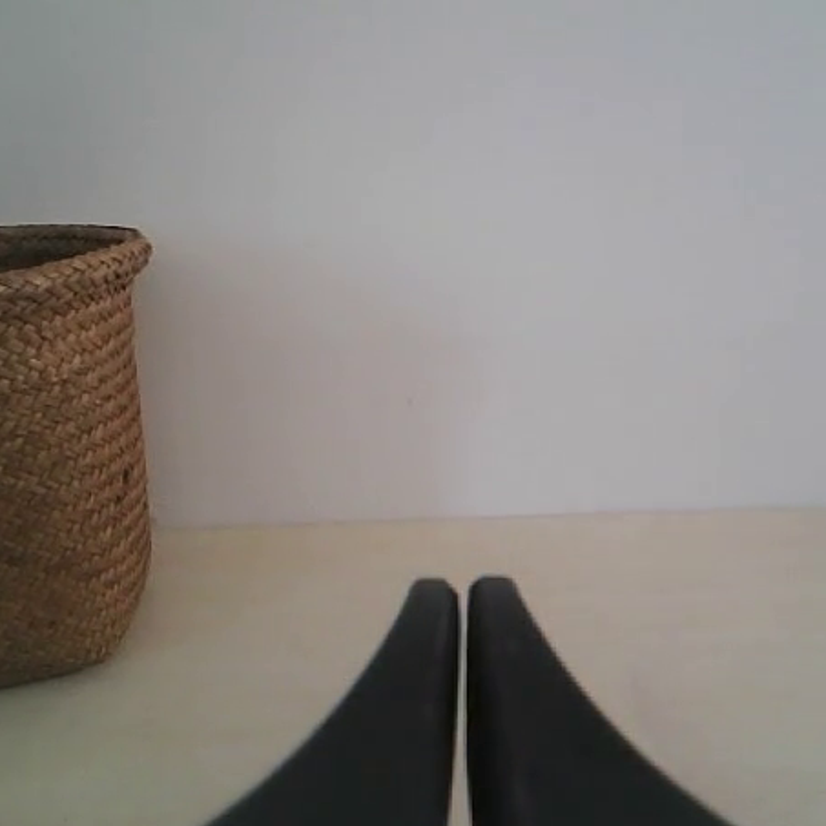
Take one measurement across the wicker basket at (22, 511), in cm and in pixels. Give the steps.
Real span ≈ 29.2 cm
Opposite edges: (22, 227), (22, 681)
Span in pixels = 681 - 227 = 454 px
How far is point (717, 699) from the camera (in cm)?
49.5
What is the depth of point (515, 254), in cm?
62.8
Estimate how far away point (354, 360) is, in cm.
65.6
